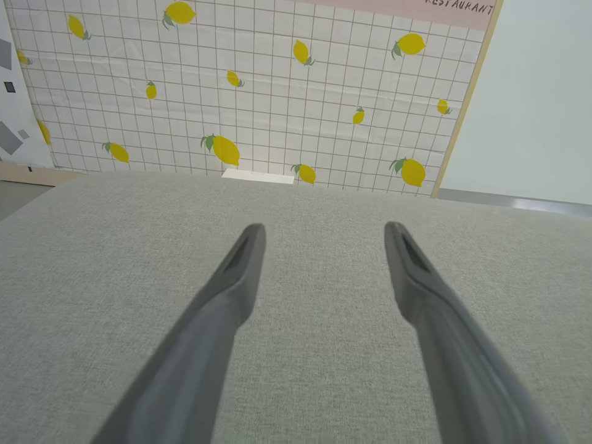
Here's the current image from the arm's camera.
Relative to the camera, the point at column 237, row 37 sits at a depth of 30.0in.
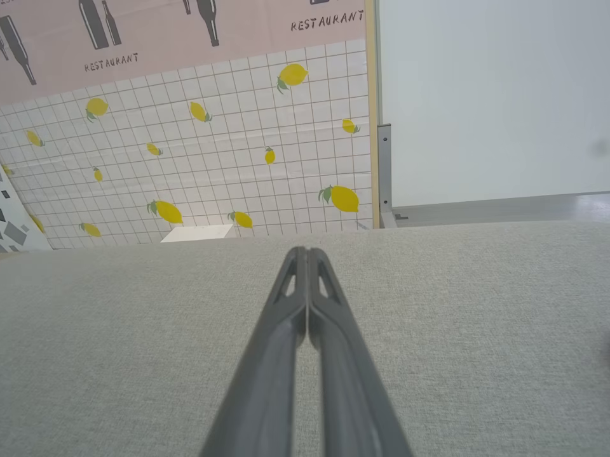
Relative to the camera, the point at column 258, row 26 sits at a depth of 29.9in.
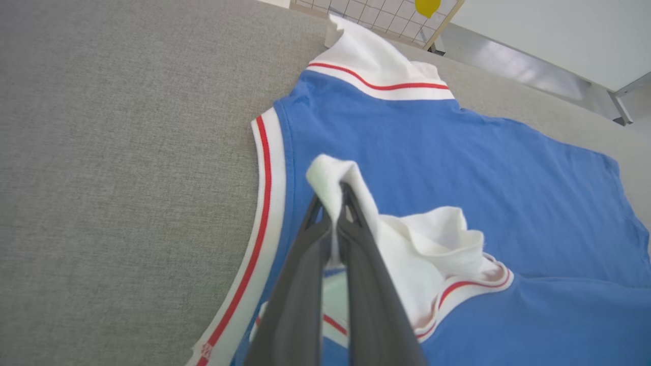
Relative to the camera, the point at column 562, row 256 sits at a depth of 9.2in.
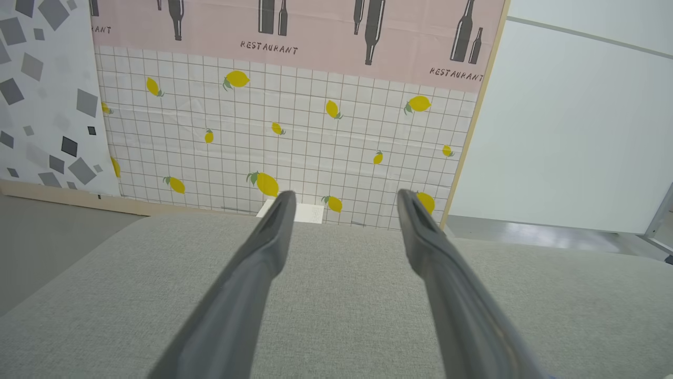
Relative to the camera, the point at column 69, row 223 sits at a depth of 37.3in.
